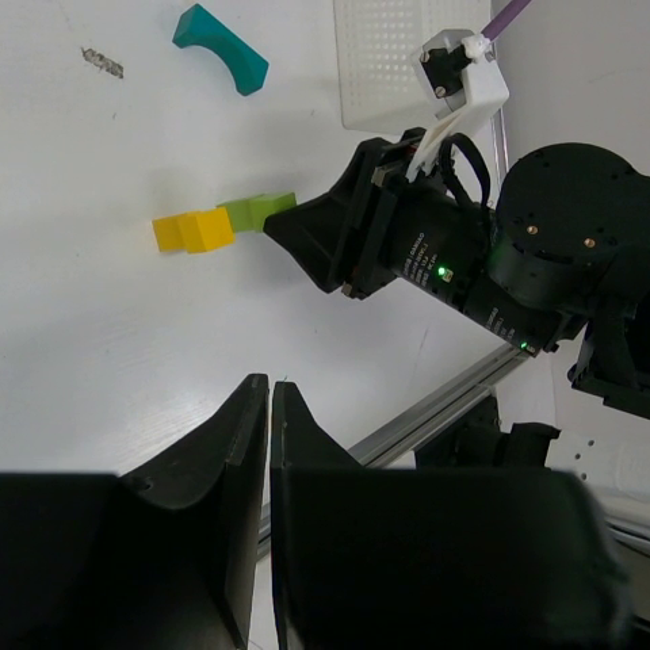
Comparing the yellow block at x=206, y=230 with the lime-green block at x=270, y=203, the object farther away from the gripper's fingertips is the lime-green block.
Carrying the small grey scuff at x=90, y=54 to the yellow block at x=206, y=230 means a horizontal move to the right in the frame.
For the lime-green block at x=270, y=203 versus the small grey scuff at x=90, y=54 in the camera frame, the vertical direction is down.
